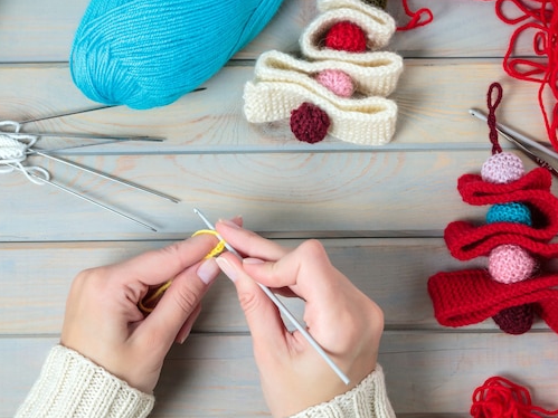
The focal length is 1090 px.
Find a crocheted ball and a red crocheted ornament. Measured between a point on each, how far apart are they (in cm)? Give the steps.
Crocheted ball: pixel (510, 264), depth ≈ 70.9 cm
Red crocheted ornament: pixel (347, 38), depth ≈ 72.3 cm
Difference across the image ≈ 18.2 cm
Depth difference = 72.3 − 70.9 = 1.4 cm
Distance = √(difference across the image² + depth difference²) = √(18.2² + 1.4²) = 18.3 cm
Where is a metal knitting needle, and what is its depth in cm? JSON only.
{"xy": [30, 121], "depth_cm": 74.9}
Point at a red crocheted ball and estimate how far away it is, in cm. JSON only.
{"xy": [517, 319], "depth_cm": 71.9}
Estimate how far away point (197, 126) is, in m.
0.75
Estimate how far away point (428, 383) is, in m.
0.74
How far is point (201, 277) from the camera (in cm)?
68.5
